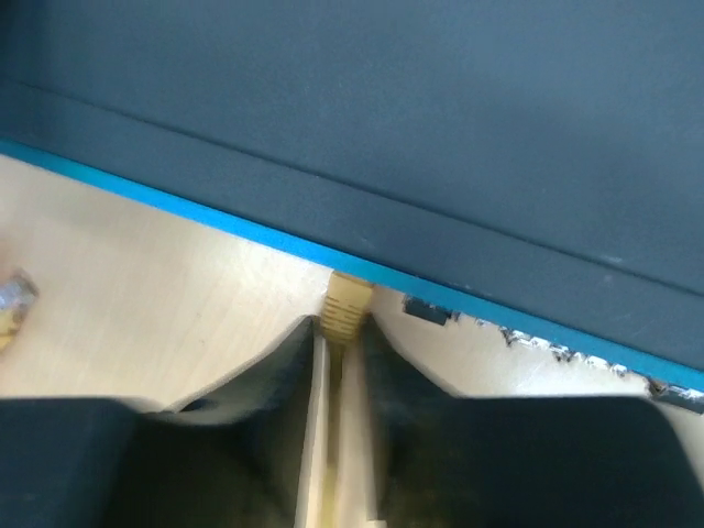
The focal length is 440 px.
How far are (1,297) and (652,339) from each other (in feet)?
0.753

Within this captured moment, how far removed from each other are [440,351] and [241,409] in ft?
0.307

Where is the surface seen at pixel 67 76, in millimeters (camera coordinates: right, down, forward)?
(-72, -48, 109)

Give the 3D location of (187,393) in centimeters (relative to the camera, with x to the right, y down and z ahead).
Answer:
(-6.7, 5.1, 17.5)

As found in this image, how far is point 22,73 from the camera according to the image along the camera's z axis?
0.111m

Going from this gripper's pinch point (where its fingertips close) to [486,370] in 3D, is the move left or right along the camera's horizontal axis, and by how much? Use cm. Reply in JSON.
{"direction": "right", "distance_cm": 5.1}

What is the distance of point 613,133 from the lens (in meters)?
0.089

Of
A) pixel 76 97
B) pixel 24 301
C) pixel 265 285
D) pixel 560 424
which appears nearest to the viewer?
pixel 560 424

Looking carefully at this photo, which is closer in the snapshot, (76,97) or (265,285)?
(76,97)

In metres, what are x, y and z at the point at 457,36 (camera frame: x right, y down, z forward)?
(0.022, -0.048, 0.090)

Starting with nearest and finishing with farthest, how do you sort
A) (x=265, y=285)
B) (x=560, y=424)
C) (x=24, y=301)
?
(x=560, y=424) → (x=265, y=285) → (x=24, y=301)

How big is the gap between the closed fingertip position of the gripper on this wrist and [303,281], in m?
0.020

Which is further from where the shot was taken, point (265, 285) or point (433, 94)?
point (265, 285)

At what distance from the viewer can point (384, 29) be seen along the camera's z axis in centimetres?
9.3

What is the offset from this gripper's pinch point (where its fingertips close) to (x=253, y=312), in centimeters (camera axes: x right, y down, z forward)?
(-3.2, -0.2, 1.2)

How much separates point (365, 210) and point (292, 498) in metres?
0.066

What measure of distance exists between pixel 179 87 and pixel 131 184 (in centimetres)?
2.8

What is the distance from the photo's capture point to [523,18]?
0.286 feet

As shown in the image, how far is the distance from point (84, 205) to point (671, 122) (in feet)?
0.609

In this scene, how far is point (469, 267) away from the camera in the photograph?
10.8 cm

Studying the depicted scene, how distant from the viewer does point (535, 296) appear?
0.105 metres

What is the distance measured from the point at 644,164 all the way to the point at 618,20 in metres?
0.029

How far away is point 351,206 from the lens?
0.109m

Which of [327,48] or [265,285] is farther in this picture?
[265,285]

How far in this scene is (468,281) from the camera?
10.9 centimetres

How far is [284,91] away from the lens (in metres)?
0.099

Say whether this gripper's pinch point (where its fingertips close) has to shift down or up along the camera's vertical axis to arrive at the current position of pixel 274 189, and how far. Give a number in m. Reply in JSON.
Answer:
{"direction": "up", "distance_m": 0.039}
